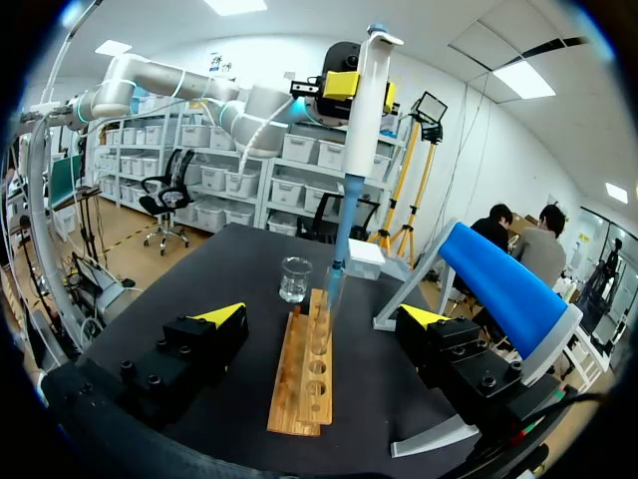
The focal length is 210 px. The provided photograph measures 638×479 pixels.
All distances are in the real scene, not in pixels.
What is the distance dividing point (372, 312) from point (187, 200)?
1.952 metres

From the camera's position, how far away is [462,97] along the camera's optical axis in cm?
180.7

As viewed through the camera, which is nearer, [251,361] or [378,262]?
[251,361]

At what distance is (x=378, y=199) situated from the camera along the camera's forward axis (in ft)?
6.861

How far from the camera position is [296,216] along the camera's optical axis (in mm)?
2230

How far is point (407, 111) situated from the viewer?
1.974m

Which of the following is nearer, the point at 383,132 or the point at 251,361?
the point at 251,361

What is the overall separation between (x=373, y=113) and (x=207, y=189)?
218.3 centimetres

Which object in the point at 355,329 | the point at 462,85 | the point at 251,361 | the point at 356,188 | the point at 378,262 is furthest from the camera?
the point at 462,85

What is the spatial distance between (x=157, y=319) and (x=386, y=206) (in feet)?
6.667

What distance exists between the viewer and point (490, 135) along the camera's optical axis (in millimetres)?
1920

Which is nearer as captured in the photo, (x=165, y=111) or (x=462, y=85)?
(x=165, y=111)

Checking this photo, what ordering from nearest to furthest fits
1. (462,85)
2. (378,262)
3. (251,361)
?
(251,361) < (378,262) < (462,85)

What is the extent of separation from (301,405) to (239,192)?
1941 millimetres

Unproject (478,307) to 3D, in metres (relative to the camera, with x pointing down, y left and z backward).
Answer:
(0.843, -1.774, -1.824)

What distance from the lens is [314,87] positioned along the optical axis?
0.641 feet

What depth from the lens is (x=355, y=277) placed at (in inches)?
23.72

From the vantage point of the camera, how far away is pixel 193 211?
1.983m

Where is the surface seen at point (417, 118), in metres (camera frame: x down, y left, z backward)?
(-0.969, -0.785, -1.442)

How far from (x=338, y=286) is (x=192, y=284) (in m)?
0.369

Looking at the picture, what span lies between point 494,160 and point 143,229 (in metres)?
4.585

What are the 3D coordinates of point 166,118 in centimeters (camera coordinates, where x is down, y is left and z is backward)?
(-130.3, 175.7, -160.4)

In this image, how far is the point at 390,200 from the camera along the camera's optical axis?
1.766 meters
